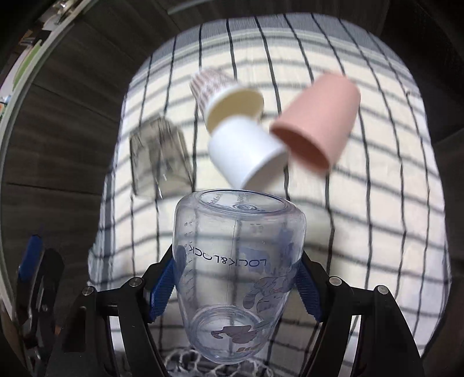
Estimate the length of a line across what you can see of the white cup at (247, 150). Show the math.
Actual size ≈ 5.7 cm
Edge pixels: (221, 172), (269, 133)
Apparent size = √((269 - 221)² + (172 - 133)²) = 62 px
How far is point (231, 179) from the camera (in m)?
0.159
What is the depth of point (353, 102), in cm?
13.4
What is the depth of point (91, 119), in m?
0.589
